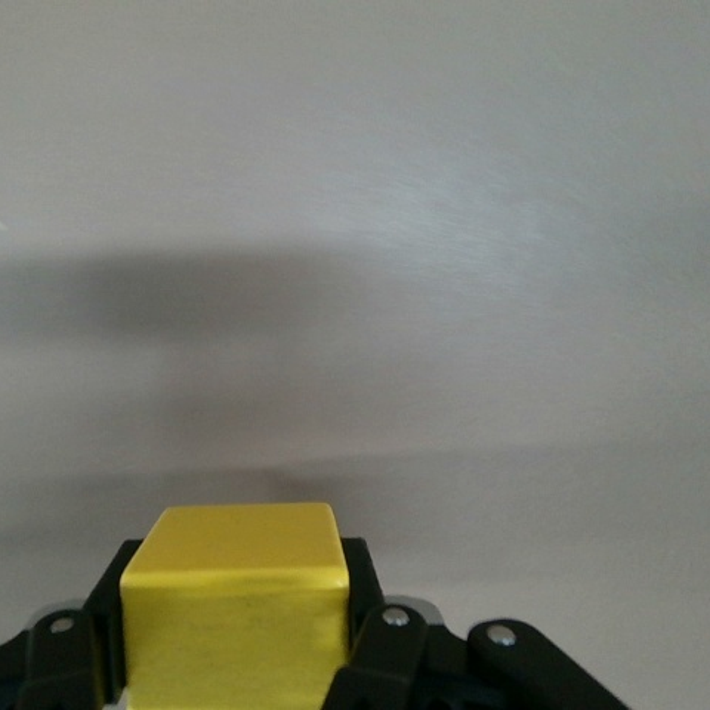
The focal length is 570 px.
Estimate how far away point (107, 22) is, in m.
0.188
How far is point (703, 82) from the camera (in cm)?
18.5
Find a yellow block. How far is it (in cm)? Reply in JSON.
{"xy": [234, 590], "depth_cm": 12.0}
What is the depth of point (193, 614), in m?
0.121
